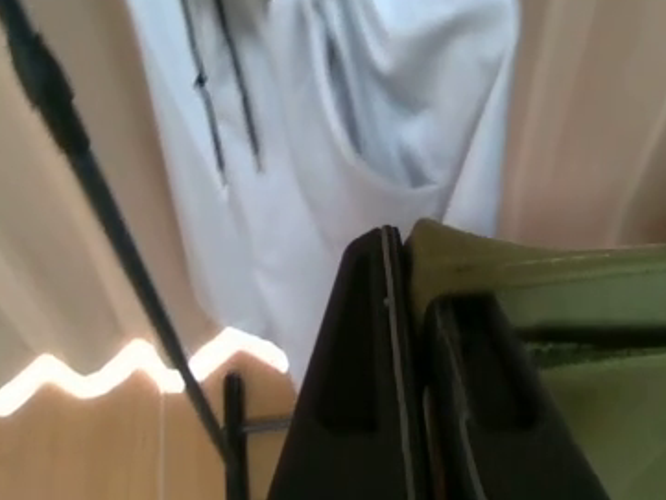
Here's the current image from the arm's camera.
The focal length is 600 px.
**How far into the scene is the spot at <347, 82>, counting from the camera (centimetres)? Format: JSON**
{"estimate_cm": 34.1}

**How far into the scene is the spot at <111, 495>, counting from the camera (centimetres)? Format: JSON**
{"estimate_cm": 102.9}

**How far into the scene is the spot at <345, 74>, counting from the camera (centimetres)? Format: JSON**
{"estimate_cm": 34.0}

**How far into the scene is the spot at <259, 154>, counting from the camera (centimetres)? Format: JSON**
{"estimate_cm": 50.9}

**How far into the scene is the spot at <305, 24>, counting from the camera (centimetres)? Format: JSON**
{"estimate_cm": 33.6}

